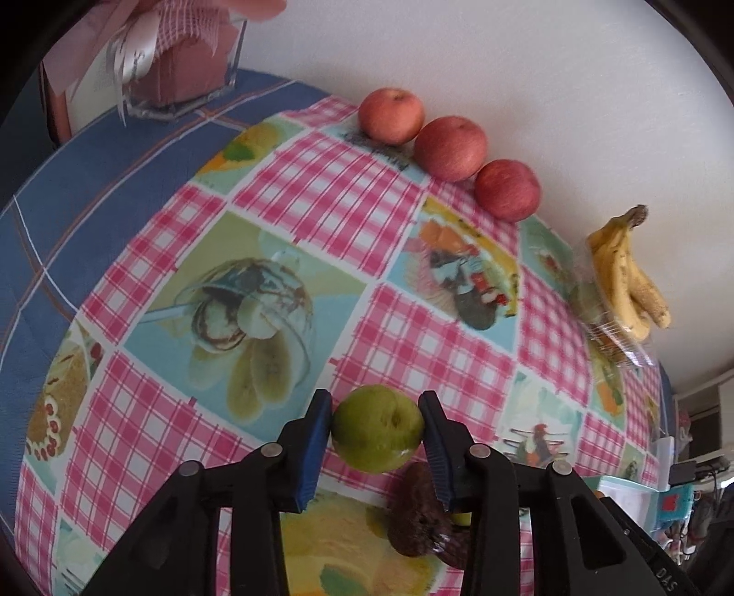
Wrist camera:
**Find the depth of the green fruit near x=377, y=429. I need it in centimeters.**
9.2 centimetres

**In this image, which is closer: point x=480, y=366 or point x=320, y=398?**
Point x=320, y=398

**Is point x=511, y=235 set back farther from the camera than point x=609, y=290? Answer yes or no.**
Yes

